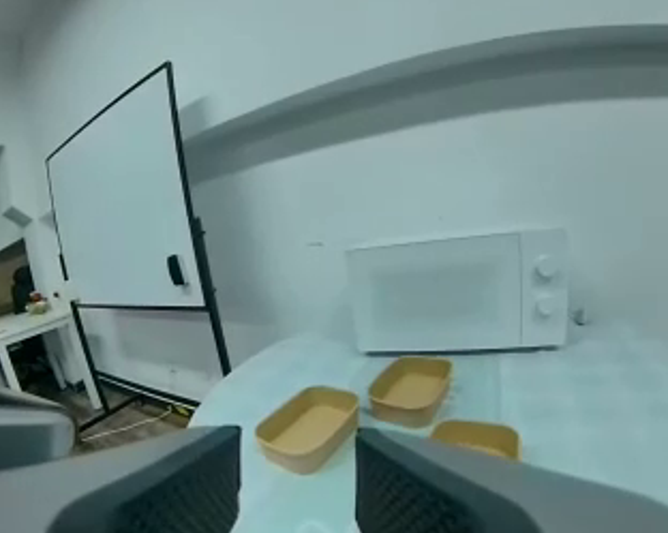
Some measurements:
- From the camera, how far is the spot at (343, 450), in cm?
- 43.9 centimeters
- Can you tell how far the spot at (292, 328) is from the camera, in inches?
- 52.2 inches
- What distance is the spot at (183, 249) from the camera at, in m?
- 1.073 meters
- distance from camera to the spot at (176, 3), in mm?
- 1068 millimeters
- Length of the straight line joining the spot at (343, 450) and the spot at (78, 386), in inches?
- 114.0 inches
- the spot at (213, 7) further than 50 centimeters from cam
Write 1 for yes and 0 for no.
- 1
